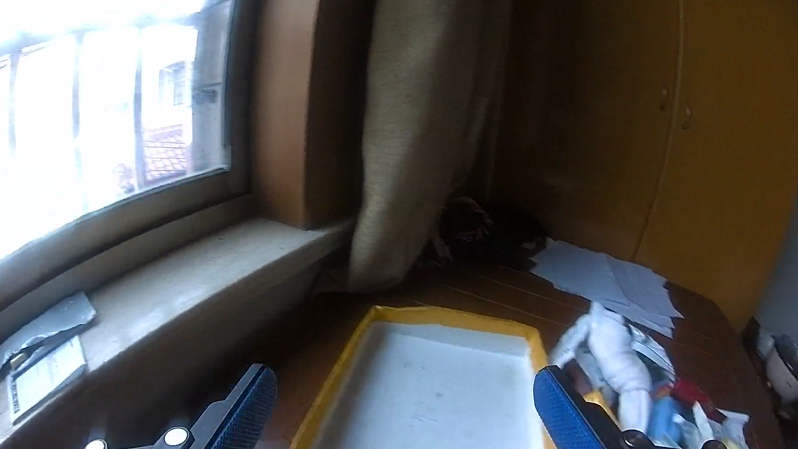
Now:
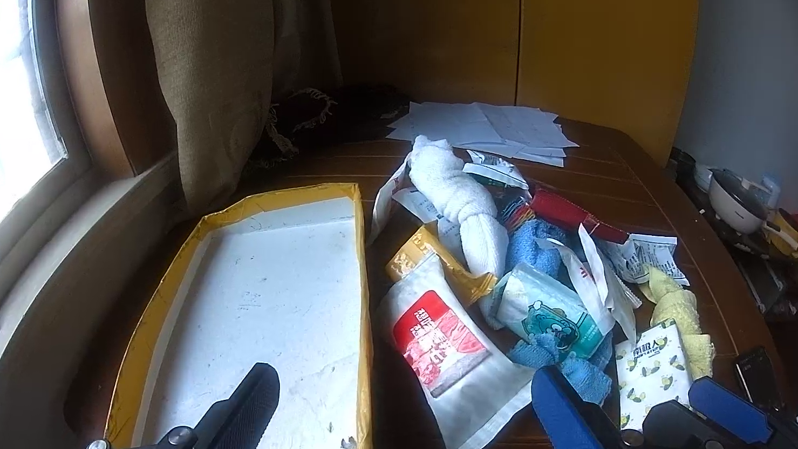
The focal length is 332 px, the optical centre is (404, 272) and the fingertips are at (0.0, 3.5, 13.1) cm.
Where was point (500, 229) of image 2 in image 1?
[651, 403]
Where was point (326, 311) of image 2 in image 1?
[501, 442]
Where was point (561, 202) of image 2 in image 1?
[690, 385]
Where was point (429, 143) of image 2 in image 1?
[608, 315]
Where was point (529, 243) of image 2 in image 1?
[664, 417]
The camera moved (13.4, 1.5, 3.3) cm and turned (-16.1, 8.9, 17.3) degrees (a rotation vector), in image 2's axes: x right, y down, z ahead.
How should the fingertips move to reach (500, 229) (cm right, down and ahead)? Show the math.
Match in image 1: (651, 403)
Lens distortion: too large to triangulate
Depth by eye: about 24.4 cm
Right of the camera: about 7.3 cm
Down from the camera: about -3.3 cm
From the fingertips = (right, down, depth) - fingertips = (7.3, -3.3, 24.4) - (0.0, 3.5, 13.1) = (7.3, -6.8, 11.3) cm
Would closing now pinch that exact spot? no
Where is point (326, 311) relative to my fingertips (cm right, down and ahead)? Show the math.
Match in image 1: (501, 442)
Lens distortion: too large to triangulate
Depth by eye: about 26.1 cm
Right of the camera: about -6.3 cm
Down from the camera: about 3.1 cm
From the fingertips = (right, down, depth) - fingertips = (-6.3, 3.1, 26.1) - (0.0, 3.5, 13.1) = (-6.3, -0.4, 13.0) cm
Would closing now pinch that exact spot? no
